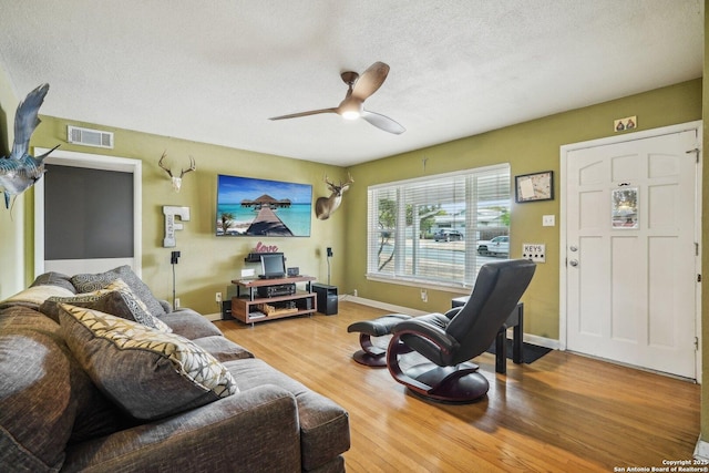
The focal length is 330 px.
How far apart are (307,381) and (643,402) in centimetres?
250

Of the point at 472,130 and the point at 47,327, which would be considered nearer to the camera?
the point at 47,327

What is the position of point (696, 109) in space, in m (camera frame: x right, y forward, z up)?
(2.85, 2.76, 1.06)

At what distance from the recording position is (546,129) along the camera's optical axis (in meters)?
3.61

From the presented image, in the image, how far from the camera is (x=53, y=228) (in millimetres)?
3949

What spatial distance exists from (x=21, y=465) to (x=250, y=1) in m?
2.19

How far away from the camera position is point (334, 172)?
20.0 ft

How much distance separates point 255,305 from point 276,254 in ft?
2.65

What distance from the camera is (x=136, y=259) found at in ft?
13.5

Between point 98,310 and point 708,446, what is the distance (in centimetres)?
308

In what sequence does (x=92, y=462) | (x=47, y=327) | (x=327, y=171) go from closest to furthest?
(x=92, y=462) → (x=47, y=327) → (x=327, y=171)

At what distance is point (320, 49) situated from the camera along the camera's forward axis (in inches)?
91.9

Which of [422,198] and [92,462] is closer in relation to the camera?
[92,462]

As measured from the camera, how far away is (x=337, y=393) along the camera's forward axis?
8.31 feet

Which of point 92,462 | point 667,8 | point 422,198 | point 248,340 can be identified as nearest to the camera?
point 92,462

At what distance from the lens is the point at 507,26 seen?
208cm

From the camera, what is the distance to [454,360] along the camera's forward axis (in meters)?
2.32

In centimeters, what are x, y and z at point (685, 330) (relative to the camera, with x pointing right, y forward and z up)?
(279, 279, -79)

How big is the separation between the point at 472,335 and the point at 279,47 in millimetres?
2425

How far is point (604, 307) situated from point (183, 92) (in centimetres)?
447

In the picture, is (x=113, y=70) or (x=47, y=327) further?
(x=113, y=70)

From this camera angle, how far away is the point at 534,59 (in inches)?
96.9

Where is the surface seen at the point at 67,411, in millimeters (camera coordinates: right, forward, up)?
(-795, 915, -484)
